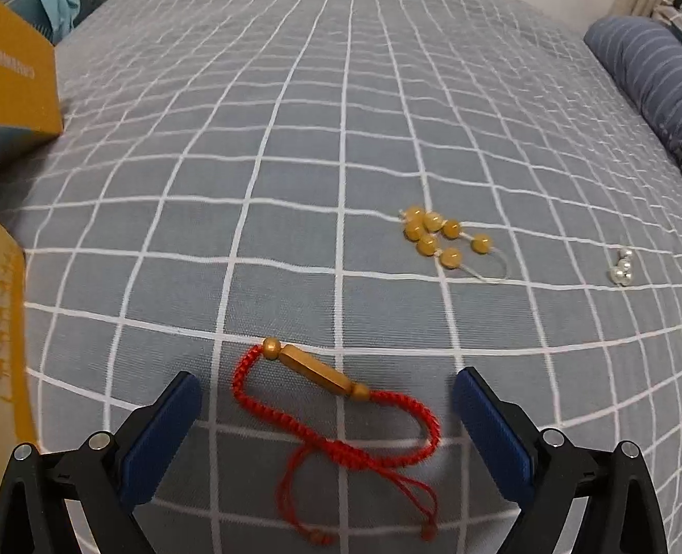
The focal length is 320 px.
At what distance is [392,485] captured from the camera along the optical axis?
0.098 meters

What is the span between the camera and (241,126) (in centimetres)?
19.3

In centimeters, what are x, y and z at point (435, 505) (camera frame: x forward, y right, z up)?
(9.5, 3.8, -8.6)

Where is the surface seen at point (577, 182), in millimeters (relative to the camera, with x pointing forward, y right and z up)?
(207, 202, 82)

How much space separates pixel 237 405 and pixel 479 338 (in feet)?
0.338

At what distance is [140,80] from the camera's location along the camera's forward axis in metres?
0.250

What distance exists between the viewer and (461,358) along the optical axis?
0.402 ft

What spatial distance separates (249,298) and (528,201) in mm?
181

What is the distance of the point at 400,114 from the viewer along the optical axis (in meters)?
0.217

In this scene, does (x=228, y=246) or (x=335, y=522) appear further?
(x=228, y=246)

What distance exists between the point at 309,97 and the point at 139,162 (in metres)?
0.134

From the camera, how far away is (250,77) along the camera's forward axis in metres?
0.238

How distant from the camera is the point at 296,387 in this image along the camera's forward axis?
112mm

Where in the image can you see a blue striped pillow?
(674, 103)

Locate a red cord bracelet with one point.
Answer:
(328, 413)

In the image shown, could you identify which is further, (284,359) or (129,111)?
(129,111)

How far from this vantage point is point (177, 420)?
85 millimetres

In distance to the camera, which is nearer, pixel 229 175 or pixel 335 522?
pixel 335 522

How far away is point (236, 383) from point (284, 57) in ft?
1.018
